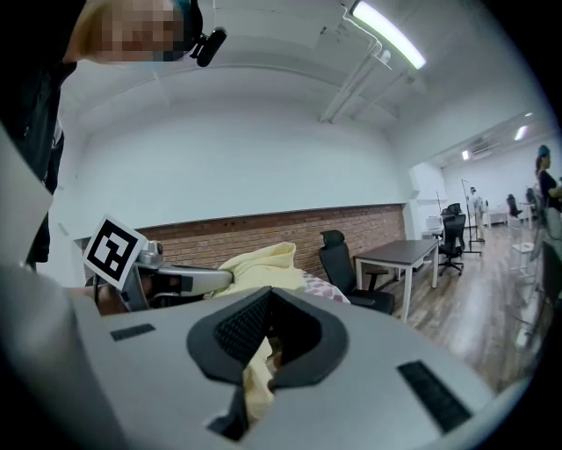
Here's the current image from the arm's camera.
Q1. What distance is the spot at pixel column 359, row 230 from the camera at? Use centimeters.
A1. roughly 166.0 centimeters

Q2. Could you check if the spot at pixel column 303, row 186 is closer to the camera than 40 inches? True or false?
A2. false

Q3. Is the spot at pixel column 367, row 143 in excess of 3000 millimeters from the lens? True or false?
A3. false

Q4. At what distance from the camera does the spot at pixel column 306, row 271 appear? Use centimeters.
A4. roughly 143.2 centimeters

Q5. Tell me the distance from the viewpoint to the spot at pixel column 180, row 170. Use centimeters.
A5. roughly 109.6 centimeters

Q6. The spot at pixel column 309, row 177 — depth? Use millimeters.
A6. roughly 1405 millimeters

